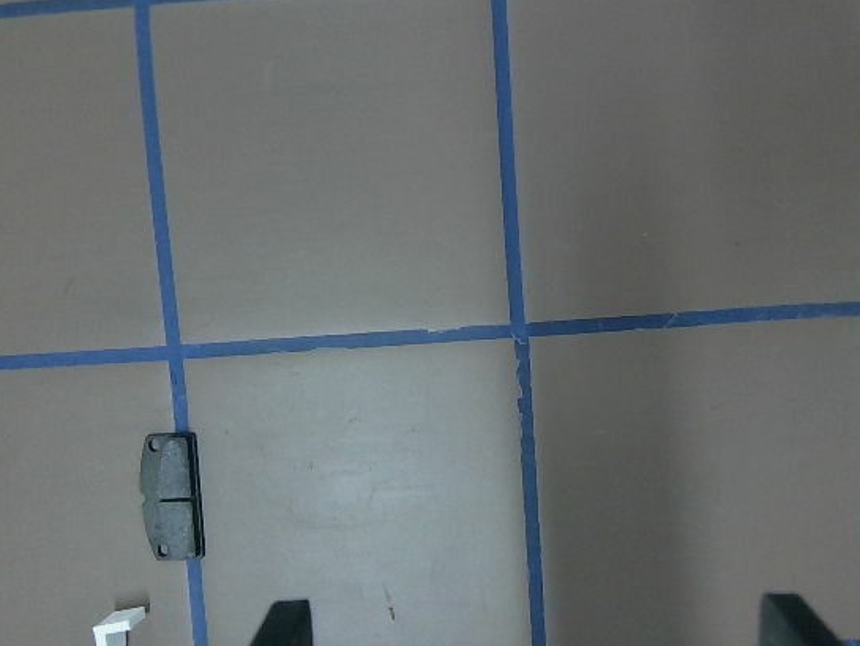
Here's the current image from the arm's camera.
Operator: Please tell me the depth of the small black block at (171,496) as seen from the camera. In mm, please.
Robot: 526 millimeters
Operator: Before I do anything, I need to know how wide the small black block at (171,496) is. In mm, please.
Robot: 41 millimeters
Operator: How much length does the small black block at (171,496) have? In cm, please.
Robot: 9.3 centimeters
